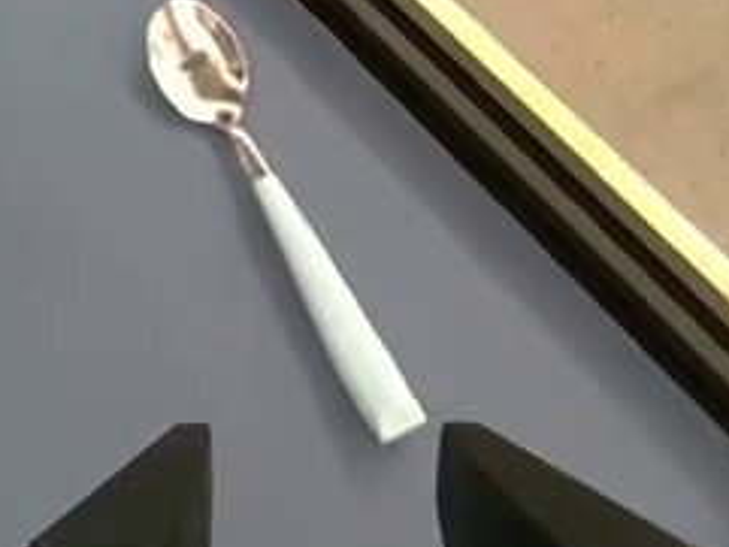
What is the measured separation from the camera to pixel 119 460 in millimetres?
265

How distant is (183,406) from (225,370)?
0.016 metres

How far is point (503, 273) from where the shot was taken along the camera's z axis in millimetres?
303

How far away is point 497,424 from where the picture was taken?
28.4 centimetres

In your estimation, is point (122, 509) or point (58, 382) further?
point (58, 382)

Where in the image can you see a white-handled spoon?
(276,225)

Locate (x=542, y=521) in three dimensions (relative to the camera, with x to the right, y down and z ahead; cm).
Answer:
(1.4, 2.0, 8.2)

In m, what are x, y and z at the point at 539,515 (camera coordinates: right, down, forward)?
(0.014, 0.020, 0.084)

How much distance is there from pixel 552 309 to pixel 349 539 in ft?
0.302

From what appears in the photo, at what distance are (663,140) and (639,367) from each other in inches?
44.04

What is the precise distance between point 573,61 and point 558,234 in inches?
44.92

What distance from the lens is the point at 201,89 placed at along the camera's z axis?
0.313 meters

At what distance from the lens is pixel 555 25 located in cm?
141.5

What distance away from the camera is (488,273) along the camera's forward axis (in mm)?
303

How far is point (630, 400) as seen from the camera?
291mm

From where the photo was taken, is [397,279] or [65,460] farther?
[397,279]

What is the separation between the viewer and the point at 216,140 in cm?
31.0
